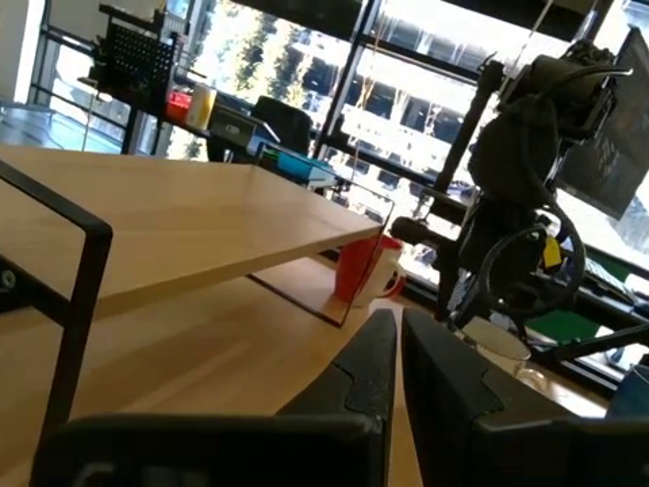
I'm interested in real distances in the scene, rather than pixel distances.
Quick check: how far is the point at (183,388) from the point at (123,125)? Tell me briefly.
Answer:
My estimate is 2.9 m.
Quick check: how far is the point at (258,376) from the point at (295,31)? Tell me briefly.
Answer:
My estimate is 3.4 m.
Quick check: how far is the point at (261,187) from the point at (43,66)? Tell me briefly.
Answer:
My estimate is 3.8 m.
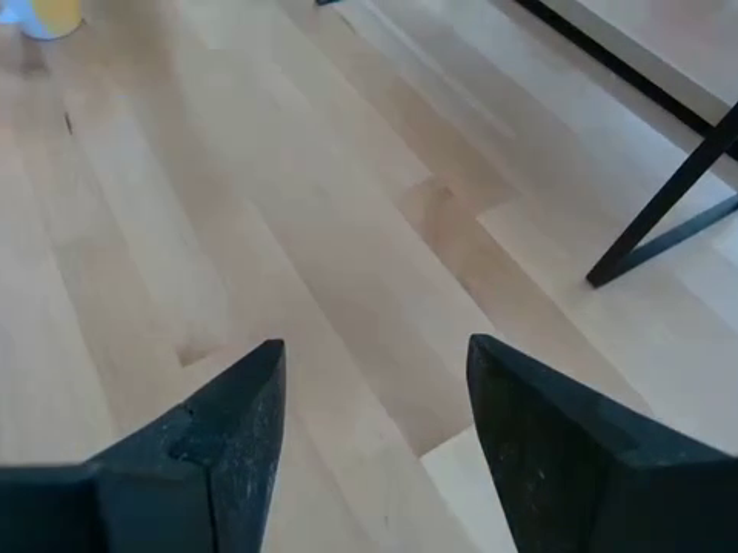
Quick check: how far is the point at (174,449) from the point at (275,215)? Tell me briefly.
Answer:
My estimate is 0.3 m.
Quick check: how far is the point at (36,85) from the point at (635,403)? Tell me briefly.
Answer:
My estimate is 0.5 m.
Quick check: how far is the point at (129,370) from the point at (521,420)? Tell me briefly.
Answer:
My estimate is 0.3 m.
